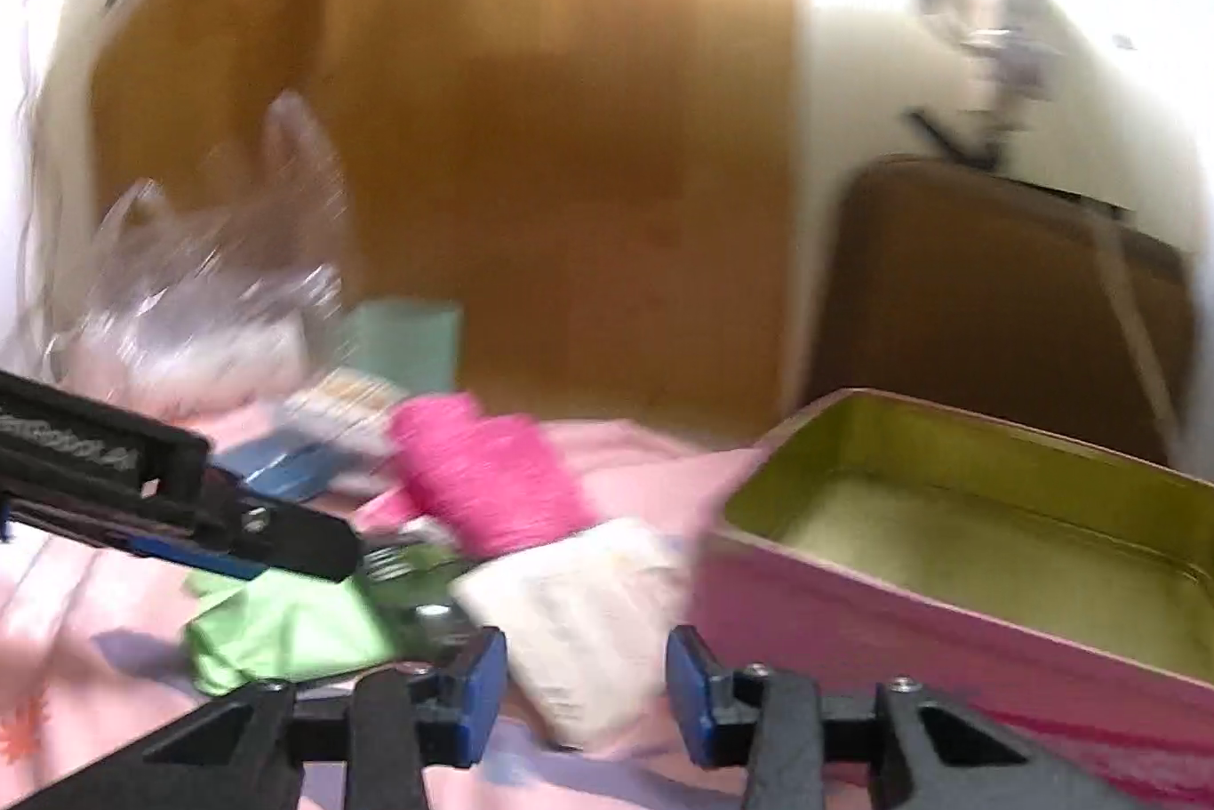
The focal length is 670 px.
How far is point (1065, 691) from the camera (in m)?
0.13
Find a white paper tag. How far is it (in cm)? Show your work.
Position in the image: (585, 610)
Endpoints: (545, 546), (653, 696)
Apparent span = sqrt((653 - 545)**2 + (696 - 546)**2) = 185 px
True span ~ 7.0 cm
Distance from the camera = focal length * true span / apparent span = 670 * 7.0 / 185 = 25.4 cm
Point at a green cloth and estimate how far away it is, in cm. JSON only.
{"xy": [278, 626], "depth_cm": 23.0}
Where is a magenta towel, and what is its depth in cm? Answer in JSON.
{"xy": [486, 477], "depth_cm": 32.7}
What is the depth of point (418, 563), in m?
0.26
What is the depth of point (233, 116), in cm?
51.6
